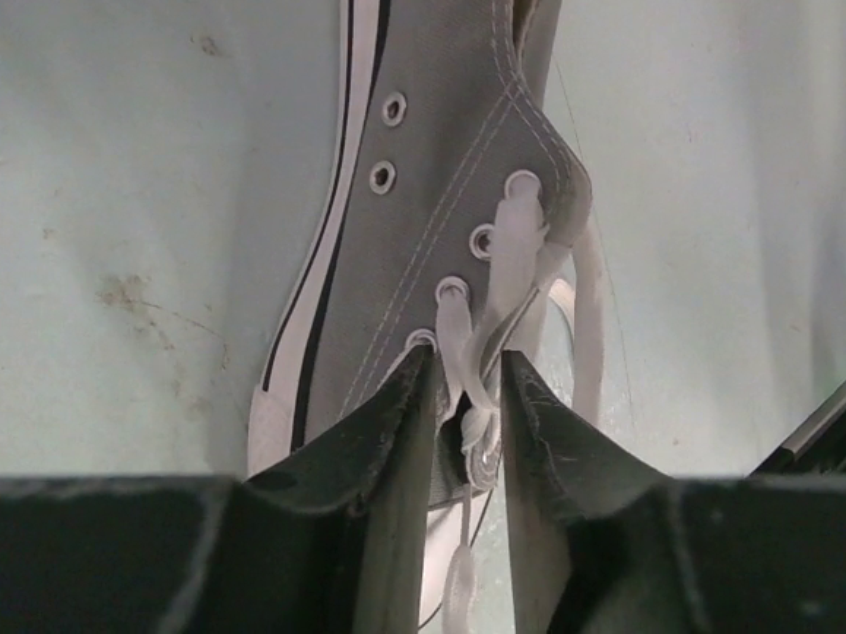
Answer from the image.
I need to center on the metal eyelet at pixel column 385, row 170. Shift left or right?
Answer: left
Determine the axial distance between the fingertips and the shoe at pixel column 458, row 202. Answer in mm. Leave out the unit.
Answer: 35
What advance is still needed to bring the fingertips level with the metal eyelet at pixel column 385, row 170? Answer in mm. Leave out the unit.
Answer: 45
